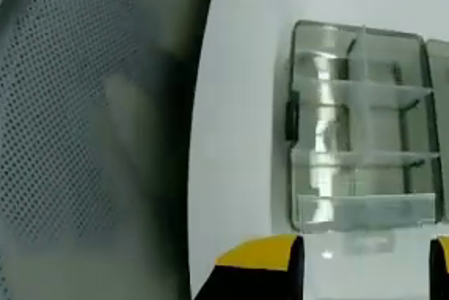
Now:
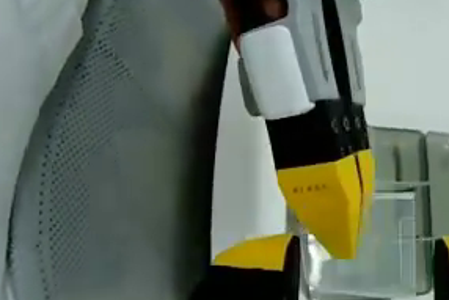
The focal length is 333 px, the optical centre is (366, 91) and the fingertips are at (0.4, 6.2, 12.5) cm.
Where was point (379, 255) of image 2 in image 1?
[379, 173]
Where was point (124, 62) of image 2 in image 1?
out of view
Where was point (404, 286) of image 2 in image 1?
[407, 215]
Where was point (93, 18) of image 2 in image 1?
out of view
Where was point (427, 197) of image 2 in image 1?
[432, 106]
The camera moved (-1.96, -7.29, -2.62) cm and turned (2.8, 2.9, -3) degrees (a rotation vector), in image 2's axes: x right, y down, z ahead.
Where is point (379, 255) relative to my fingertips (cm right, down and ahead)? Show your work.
Match in image 1: (379, 173)
Lens distortion: too large to triangulate
Depth by eye ≈ 30.1 cm
Right of the camera ≈ 1.2 cm
Down from the camera ≈ 16.2 cm
From the fingertips = (right, down, depth) − fingertips = (1.2, 16.2, 30.1) − (0.4, 6.2, 12.5) = (0.8, 10.0, 17.6) cm
Between the fingers? no
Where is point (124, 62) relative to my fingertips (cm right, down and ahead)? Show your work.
Match in image 1: out of view, so can't triangulate
Depth by eye ≈ 19.6 cm
Right of the camera ≈ -17.7 cm
Down from the camera ≈ -2.1 cm
From the fingertips = (right, down, depth) − fingertips = (-17.7, -2.1, 19.6) − (0.4, 6.2, 12.5) = (-18.1, -8.3, 7.1) cm
Between the fingers? no
